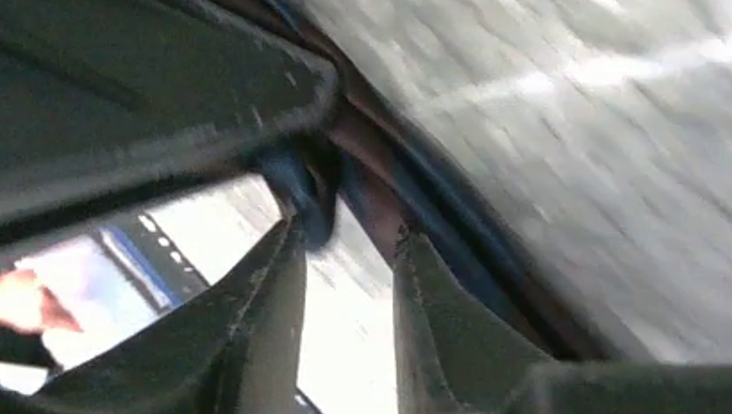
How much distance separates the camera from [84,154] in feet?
0.438

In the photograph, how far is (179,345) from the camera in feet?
0.287

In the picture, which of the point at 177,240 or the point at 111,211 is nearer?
the point at 111,211

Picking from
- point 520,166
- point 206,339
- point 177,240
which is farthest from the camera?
point 177,240

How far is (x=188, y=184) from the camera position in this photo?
6.42 inches

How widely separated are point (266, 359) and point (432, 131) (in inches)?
2.32

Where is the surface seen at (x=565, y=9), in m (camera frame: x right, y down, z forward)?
(0.028, -0.028, 0.107)

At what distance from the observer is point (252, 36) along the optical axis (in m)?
0.147

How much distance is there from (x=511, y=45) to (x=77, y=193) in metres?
0.077

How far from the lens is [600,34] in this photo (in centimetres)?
10.5

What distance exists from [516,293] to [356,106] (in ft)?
0.160

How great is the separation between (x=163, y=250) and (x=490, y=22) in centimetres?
27.3

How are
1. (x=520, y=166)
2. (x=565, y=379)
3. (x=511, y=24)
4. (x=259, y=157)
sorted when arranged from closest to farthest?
(x=565, y=379) < (x=511, y=24) < (x=520, y=166) < (x=259, y=157)

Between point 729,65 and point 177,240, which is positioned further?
point 177,240

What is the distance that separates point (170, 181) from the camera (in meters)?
0.159

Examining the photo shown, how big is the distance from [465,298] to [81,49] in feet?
0.273

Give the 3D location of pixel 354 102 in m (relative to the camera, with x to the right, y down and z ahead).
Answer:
(-0.002, -0.021, 0.155)

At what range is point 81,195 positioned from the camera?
0.134m

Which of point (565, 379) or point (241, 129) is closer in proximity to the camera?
point (565, 379)

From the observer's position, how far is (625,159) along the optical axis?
117mm

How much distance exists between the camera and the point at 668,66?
0.100 metres

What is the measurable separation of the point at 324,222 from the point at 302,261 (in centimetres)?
2.2

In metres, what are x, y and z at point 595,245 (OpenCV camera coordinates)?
(0.040, 0.006, 0.135)
